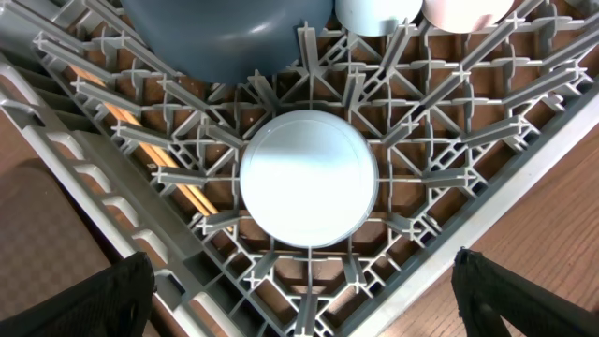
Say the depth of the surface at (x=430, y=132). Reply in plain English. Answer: Maybe 28.8 centimetres.
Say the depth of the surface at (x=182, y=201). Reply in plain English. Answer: Maybe 31.7 centimetres.
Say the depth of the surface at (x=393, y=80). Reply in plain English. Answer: Maybe 30.0 centimetres.
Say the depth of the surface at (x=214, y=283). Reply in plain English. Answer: Maybe 27.7 centimetres.
